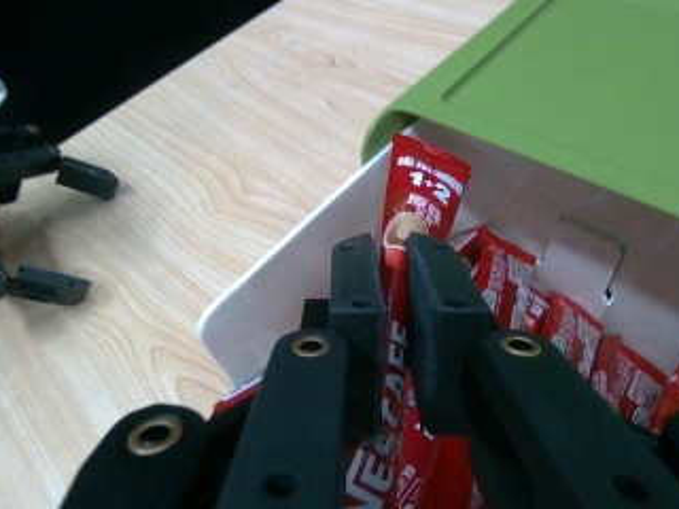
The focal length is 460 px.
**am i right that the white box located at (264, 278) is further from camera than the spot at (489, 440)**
Yes.

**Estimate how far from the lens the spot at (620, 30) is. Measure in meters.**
0.17 meters.

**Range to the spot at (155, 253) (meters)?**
Approximately 0.32 meters.

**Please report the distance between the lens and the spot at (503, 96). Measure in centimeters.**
The spot at (503, 96) sits about 16 centimeters away.

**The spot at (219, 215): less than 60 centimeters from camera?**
Yes.

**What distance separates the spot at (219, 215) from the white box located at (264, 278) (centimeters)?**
I get 19 centimeters.

